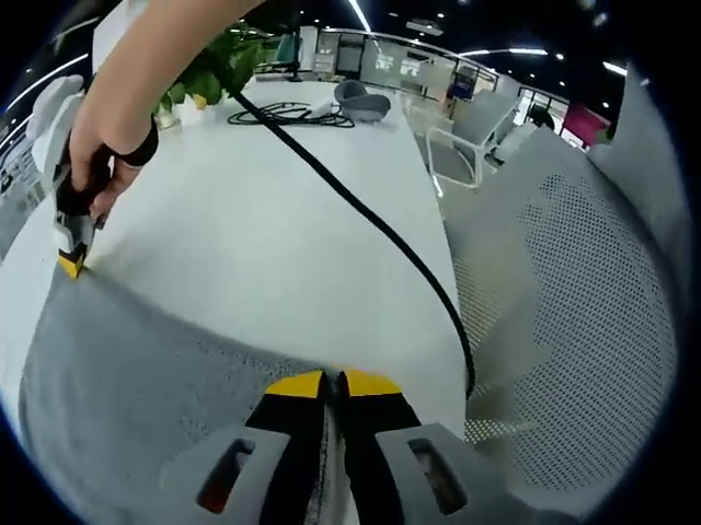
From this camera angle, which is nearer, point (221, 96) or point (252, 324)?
point (252, 324)

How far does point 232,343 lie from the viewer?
0.14m

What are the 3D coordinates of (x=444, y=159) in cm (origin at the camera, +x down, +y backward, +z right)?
(-61.1, -112.5, 57.5)

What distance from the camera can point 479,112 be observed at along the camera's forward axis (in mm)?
970

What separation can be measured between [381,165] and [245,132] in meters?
0.28

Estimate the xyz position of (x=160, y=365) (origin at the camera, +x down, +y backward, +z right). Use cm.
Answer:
(6.8, -11.2, -12.4)

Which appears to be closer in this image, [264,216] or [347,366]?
[347,366]

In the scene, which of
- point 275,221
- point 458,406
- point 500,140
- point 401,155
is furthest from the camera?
point 500,140

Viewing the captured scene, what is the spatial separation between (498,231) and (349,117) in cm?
46.5

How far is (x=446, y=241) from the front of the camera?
22.9 cm

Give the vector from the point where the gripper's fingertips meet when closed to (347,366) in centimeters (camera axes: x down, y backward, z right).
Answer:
(1.2, -1.3, 0.6)

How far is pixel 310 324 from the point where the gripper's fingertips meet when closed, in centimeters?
3.6

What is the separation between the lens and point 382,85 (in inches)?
165.61

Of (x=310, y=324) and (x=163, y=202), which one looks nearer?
(x=310, y=324)

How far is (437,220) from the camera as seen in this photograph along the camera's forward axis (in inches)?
9.87

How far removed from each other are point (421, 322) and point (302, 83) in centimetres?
147.6

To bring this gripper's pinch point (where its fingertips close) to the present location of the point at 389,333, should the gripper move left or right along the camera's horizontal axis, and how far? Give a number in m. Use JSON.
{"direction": "right", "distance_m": 0.035}

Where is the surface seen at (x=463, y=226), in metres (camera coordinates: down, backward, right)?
(-0.045, -0.233, 0.136)

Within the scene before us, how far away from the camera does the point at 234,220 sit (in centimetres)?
21.0

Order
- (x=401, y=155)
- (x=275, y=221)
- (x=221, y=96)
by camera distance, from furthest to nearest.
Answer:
1. (x=221, y=96)
2. (x=401, y=155)
3. (x=275, y=221)

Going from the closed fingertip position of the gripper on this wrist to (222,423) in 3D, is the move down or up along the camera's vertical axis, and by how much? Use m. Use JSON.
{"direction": "down", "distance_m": 0.041}

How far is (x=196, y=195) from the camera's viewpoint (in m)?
0.23

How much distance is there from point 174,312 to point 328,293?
0.12 meters

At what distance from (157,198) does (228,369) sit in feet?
0.84

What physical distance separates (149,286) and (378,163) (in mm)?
335

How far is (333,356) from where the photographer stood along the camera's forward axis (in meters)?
0.14

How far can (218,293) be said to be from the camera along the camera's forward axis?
157 millimetres
